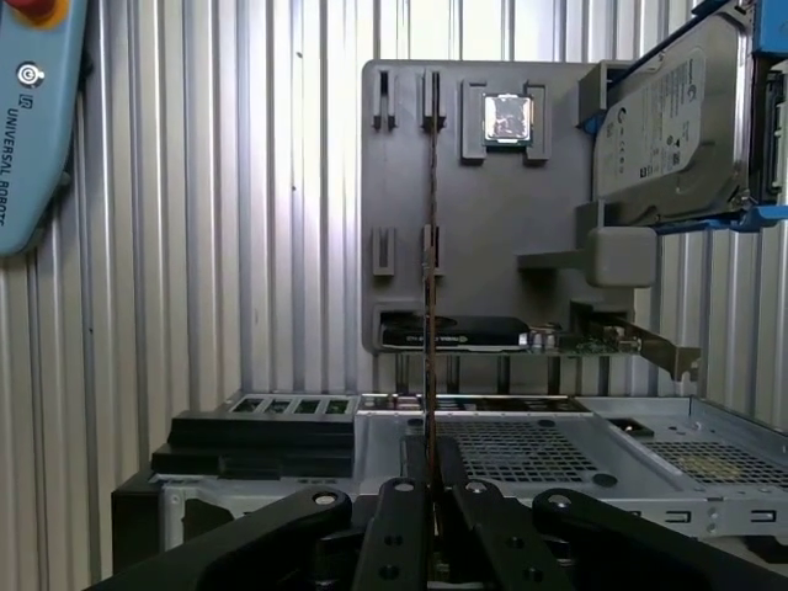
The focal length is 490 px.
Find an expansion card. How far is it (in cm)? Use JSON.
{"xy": [494, 336], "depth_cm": 29.4}
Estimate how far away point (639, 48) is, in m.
0.36
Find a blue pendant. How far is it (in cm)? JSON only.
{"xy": [30, 112], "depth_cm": 32.2}
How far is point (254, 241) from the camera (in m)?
0.36
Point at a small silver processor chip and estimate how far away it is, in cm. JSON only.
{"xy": [507, 120], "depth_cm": 34.5}
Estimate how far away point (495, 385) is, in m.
0.38
